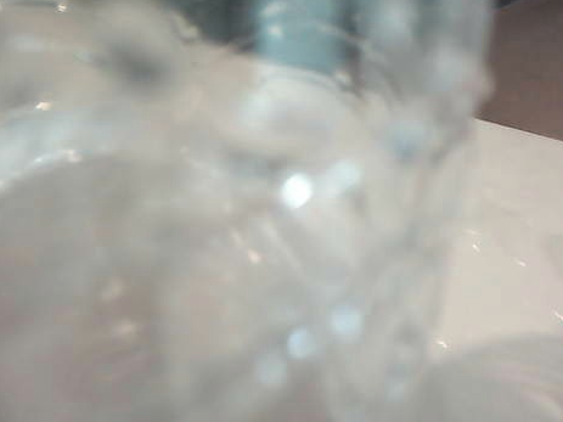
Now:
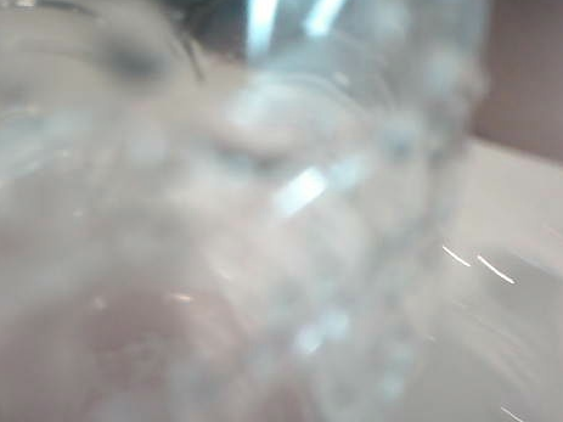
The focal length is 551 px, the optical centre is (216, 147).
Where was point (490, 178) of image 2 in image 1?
[545, 166]
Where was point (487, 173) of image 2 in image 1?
[541, 161]
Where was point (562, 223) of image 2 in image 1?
out of view
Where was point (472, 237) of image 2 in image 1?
[521, 218]
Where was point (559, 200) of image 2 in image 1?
out of view
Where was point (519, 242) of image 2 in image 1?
out of view
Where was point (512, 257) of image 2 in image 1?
out of view
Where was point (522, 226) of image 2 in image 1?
out of view
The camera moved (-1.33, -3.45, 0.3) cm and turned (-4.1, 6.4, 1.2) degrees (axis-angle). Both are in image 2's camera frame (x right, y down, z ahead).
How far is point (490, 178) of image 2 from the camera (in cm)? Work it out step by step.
Same point in image 1: (545, 166)
Lens distortion: small
Without the rotation = (545, 166) rotated by (4.1, -6.4, -1.2) degrees = (466, 121)
Shift in y = 121 - 178 = -57 px
Pixels from centre = 121 - 147 = -26 px
Depth = (focal length * move down - pixels from centre * move ahead) / shift = (551 * (-3.45) - (-26) * 0.3) / (-57) = (-1900.95 - (-7.8)) / (-57) = -1893.15 / (-57) = 33.2 cm
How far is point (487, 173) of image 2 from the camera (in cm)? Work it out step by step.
Same point in image 1: (541, 161)
Lens distortion: small
Without the rotation = (541, 161) rotated by (4.1, -6.4, -1.2) degrees = (463, 116)
Shift in y = 116 - 173 = -57 px
Pixels from centre = 116 - 147 = -31 px
Depth = (focal length * move down - pixels from centre * move ahead) / shift = (551 * (-3.45) - (-31) * 0.3) / (-57) = (-1900.95 - (-9.3)) / (-57) = -1891.65 / (-57) = 33.2 cm
